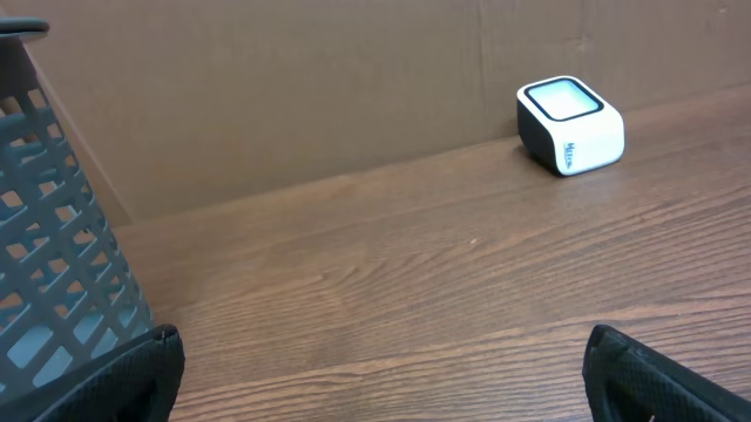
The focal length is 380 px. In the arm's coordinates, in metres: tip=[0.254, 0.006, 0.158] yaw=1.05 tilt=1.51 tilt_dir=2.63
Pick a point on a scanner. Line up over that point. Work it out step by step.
Scanner: pixel (570, 123)
Spot straight below the gripper: below the image
Error right in the image: about 0.211 m
Error up in the image: about 0.371 m
Image right, in the arm's axes = (cos(yaw), sin(yaw)) = (cos(1.05), sin(1.05)) = (0.498, 0.867)
Image up, in the arm's axes = (-sin(yaw), cos(yaw)) = (-0.867, 0.498)
Move = error right * image right + error up * image up = 0.211 * (0.498, 0.867) + 0.371 * (-0.867, 0.498) = (-0.217, 0.368) m
Target = tip + move = (0.254, 0.006) + (-0.217, 0.368) = (0.037, 0.374) m
Distance to move = sqrt((-0.217)^2 + 0.368^2) = 0.427 m
Lined up before the move (within 0.02 m)? 0.427 >= 0.02, so no
